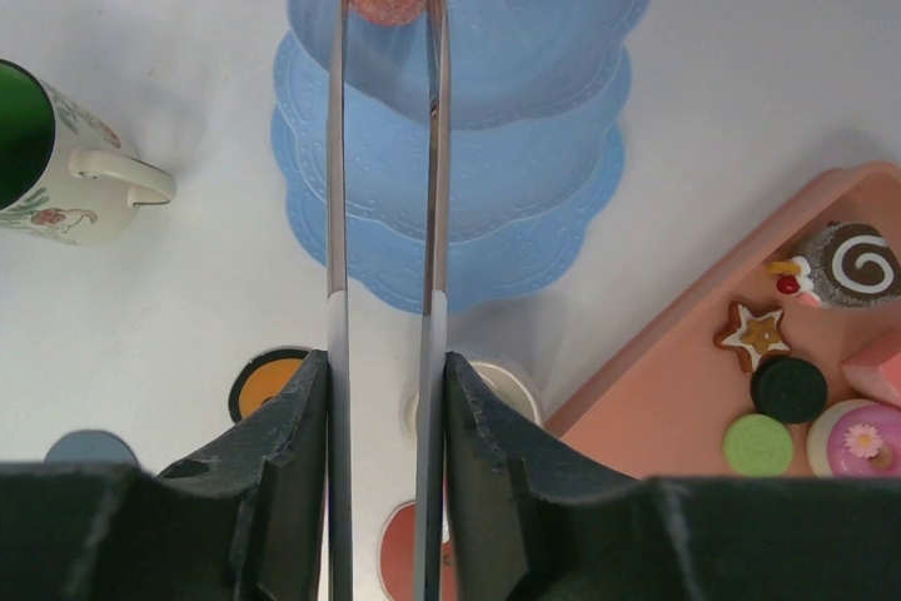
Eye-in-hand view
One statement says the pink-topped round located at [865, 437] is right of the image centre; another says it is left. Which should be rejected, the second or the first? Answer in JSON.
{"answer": "the second"}
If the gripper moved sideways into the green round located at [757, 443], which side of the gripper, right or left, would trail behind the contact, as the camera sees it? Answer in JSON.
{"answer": "left"}
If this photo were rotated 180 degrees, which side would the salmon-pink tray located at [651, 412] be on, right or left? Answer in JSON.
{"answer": "left"}
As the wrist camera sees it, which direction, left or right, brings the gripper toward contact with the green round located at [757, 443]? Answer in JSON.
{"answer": "right"}
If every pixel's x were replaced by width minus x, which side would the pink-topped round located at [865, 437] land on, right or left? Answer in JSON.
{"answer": "left"}
